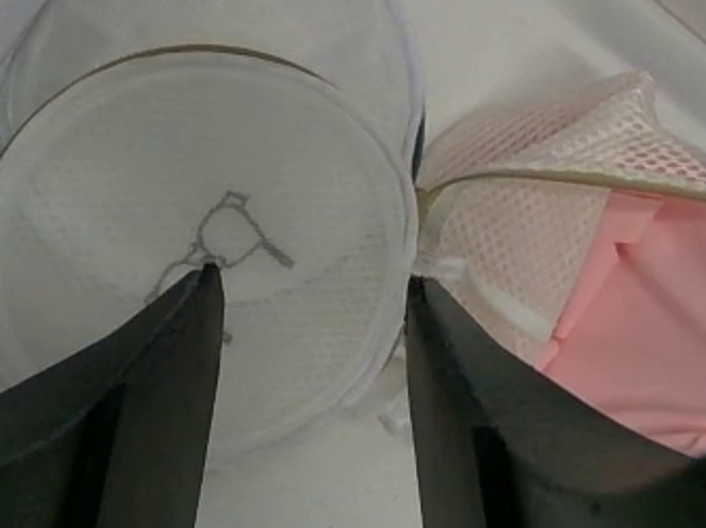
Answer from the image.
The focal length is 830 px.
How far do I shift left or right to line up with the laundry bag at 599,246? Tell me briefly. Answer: Just about 11.2 centimeters right.
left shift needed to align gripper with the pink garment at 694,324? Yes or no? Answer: No
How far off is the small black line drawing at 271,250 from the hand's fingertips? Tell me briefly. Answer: Around 17.3 centimeters to the small black line drawing at 271,250.
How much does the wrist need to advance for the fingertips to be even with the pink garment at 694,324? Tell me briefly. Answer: Still 9.5 centimeters.
